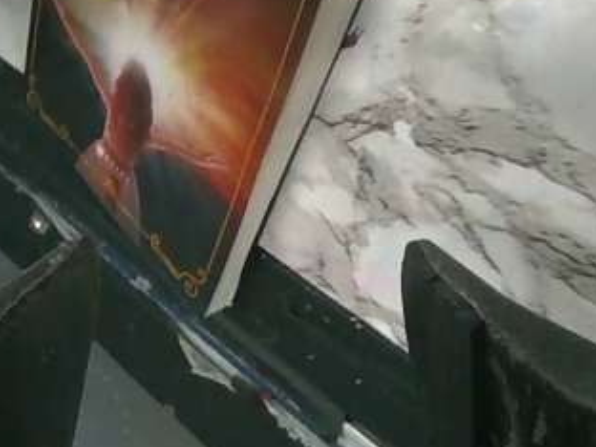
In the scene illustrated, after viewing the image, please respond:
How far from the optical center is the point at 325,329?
0.28 m

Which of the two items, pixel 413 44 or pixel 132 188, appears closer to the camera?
pixel 413 44

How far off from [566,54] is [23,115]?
28.3 cm

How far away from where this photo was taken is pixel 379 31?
213 mm

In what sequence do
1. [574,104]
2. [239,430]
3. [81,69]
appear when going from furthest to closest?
[239,430] → [81,69] → [574,104]

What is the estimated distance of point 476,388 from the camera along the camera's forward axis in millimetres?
96

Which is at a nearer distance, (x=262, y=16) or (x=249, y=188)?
(x=262, y=16)

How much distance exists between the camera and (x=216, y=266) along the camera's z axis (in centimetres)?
28.2

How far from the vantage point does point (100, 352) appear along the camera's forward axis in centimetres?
40.2

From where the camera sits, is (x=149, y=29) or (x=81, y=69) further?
(x=81, y=69)

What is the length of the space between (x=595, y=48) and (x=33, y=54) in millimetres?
246

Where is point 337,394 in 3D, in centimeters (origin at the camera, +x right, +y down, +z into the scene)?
(1.4, 6.3, 28.6)

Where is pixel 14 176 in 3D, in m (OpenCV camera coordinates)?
(-0.154, -0.026, 0.400)

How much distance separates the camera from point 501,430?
3.39 inches

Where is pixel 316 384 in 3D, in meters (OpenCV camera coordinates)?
(0.007, 0.061, 0.291)

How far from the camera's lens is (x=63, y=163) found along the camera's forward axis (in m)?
0.36

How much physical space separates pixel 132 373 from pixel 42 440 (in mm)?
274

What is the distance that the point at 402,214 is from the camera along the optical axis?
23.3cm

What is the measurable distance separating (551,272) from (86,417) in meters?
0.32

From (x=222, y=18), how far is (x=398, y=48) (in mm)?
60

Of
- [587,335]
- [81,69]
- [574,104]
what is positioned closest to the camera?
[574,104]

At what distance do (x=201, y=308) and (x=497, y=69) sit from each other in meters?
0.16

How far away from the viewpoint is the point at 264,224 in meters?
0.28
